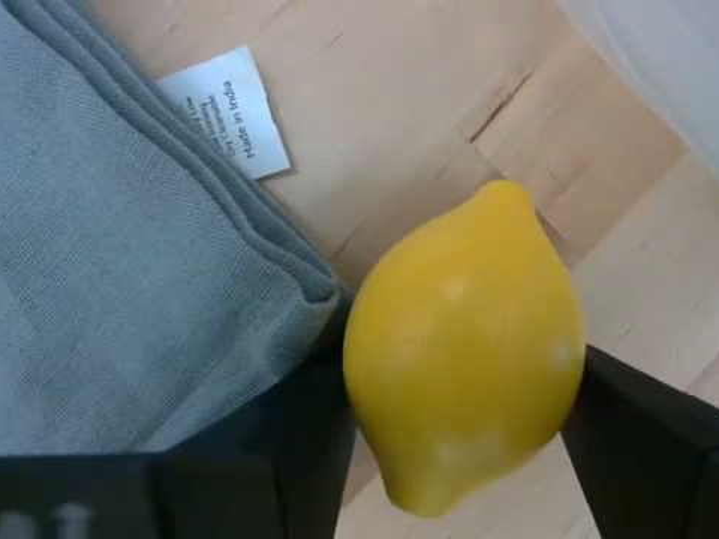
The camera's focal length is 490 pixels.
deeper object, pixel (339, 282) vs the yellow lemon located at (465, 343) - pixel (339, 282)
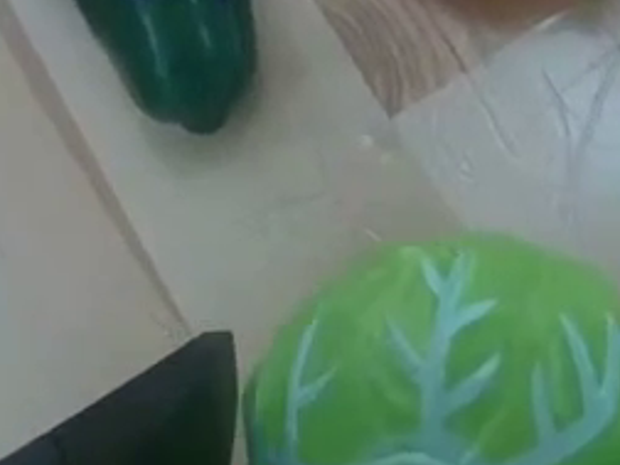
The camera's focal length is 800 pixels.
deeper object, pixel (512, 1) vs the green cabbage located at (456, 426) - pixel (512, 1)
